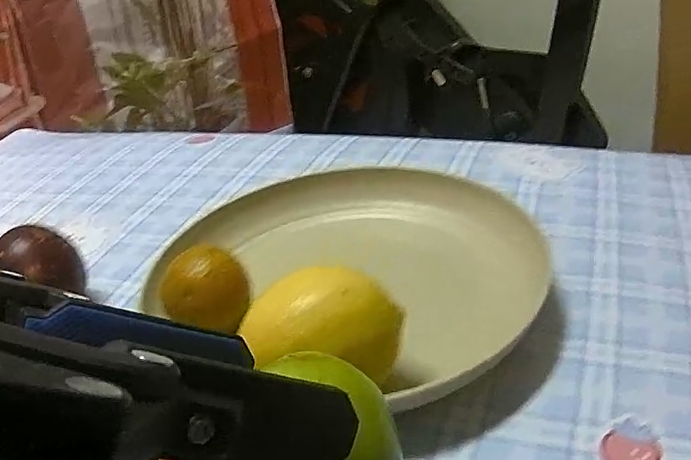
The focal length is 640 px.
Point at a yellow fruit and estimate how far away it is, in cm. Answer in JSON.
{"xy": [335, 311], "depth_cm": 22.1}
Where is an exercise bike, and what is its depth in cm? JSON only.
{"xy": [378, 58], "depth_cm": 116.8}
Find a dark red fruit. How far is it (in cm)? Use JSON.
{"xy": [38, 254], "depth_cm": 30.6}
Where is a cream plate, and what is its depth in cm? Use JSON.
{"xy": [458, 254], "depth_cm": 31.7}
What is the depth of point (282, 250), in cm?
34.8
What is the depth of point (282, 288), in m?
0.24
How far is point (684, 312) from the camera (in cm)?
26.4
